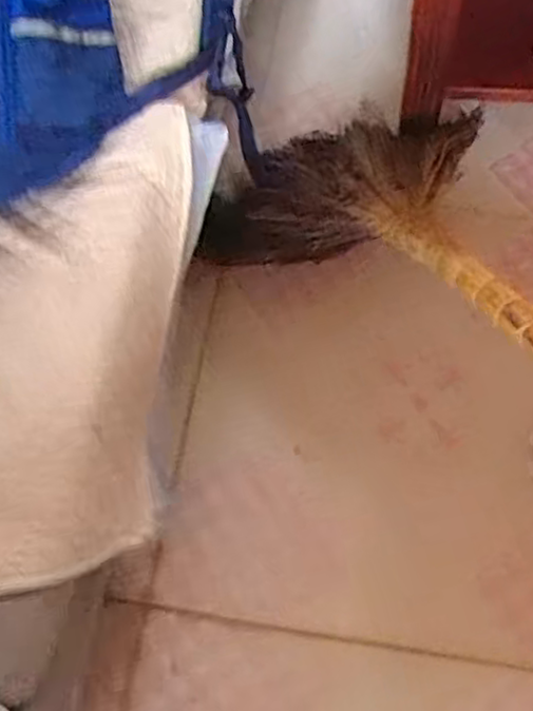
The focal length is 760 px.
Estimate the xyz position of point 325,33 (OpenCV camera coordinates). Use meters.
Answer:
(0.095, -0.522, 1.163)

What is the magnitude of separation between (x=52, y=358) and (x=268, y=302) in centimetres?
37.0

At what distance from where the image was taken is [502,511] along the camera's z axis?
0.957 meters

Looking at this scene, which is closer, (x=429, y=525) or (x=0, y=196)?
(x=0, y=196)

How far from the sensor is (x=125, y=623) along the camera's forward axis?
3.088 ft

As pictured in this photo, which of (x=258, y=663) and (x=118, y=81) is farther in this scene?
(x=258, y=663)

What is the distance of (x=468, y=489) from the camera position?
97.5 cm

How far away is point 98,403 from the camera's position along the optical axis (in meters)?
0.720

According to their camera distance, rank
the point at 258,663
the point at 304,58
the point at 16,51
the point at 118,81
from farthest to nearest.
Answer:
the point at 304,58 → the point at 258,663 → the point at 118,81 → the point at 16,51

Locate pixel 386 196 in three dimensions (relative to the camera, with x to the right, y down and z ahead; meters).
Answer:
(0.145, -0.192, 0.887)

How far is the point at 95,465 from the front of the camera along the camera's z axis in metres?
0.716

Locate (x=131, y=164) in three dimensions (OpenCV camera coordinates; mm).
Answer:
(-138, -197, 767)

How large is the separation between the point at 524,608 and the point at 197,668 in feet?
1.268

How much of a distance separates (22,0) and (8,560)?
1.606 feet

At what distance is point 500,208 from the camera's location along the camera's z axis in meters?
1.044

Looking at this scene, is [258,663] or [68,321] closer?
[68,321]

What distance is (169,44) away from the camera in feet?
2.607

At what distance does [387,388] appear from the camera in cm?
101.8

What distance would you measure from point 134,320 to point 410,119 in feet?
1.609

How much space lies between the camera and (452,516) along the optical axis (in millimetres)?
970

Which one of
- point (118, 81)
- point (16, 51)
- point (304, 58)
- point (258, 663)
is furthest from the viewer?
point (304, 58)

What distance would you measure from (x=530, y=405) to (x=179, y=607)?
50.0cm

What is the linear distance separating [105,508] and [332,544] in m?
0.349
